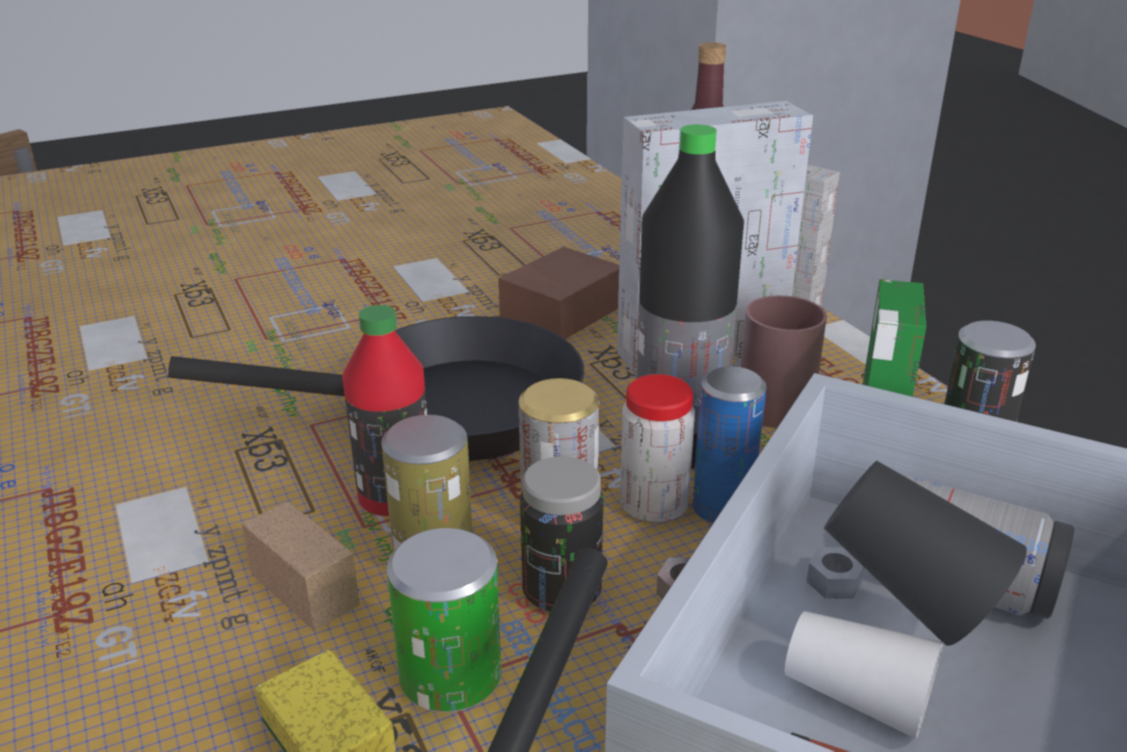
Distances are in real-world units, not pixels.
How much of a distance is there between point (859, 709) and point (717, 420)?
253 millimetres

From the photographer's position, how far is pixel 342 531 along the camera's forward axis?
915mm

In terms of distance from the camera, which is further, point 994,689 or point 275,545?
point 275,545

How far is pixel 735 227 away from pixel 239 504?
50.0 cm

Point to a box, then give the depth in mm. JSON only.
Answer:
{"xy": [561, 291], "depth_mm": 1201}

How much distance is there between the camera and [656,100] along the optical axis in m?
2.220

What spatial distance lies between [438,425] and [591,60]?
5.866 ft

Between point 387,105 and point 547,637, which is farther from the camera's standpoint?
point 387,105

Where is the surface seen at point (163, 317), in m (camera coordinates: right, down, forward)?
(-0.478, -0.070, 1.267)

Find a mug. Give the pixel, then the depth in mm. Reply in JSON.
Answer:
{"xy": [783, 349], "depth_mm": 1009}

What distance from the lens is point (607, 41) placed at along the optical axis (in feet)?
7.727

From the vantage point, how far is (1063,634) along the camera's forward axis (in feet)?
2.629

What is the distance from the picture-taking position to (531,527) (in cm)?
78.9

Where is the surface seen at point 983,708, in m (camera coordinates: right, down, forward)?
(0.293, 0.232, 0.739)

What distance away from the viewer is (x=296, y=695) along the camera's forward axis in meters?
0.711

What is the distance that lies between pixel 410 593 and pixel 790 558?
34.4 cm

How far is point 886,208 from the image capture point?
2.372 m

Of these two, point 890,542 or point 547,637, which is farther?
point 890,542

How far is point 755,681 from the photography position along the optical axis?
0.762m
